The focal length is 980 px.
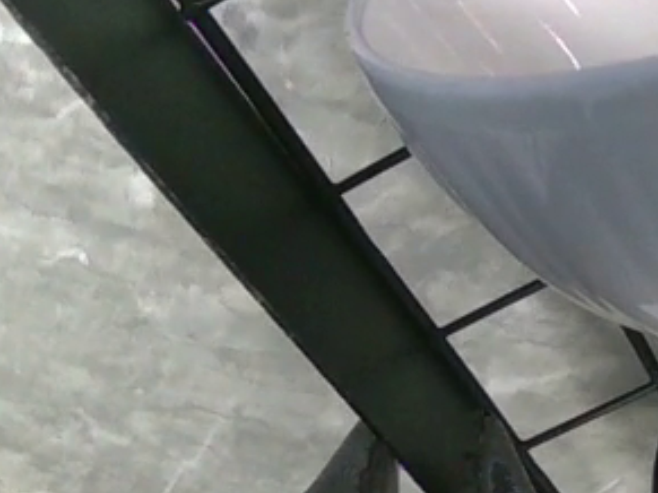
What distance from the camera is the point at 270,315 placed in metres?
0.226

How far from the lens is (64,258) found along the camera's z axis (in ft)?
0.720

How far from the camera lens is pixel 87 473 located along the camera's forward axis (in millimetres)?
253

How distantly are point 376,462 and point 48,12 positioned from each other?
111 millimetres

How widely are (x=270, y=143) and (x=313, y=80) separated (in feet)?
0.051

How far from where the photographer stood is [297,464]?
253 millimetres

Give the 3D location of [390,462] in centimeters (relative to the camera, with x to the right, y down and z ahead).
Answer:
(0.8, 2.7, 12.0)

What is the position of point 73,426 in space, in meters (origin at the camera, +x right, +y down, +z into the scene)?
(-0.061, 0.044, 0.245)

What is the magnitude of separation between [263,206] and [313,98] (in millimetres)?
25

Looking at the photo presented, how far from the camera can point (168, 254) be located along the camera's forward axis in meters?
0.219

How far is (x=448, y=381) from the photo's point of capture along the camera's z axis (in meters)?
0.233

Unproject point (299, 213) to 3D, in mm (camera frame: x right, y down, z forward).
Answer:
(-5, -7, 209)

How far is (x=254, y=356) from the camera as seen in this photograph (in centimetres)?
23.4

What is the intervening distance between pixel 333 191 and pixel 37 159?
0.193ft

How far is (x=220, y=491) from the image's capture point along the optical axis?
0.845 ft

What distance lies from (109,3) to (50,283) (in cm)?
6.7

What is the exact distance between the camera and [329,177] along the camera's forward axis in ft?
0.682
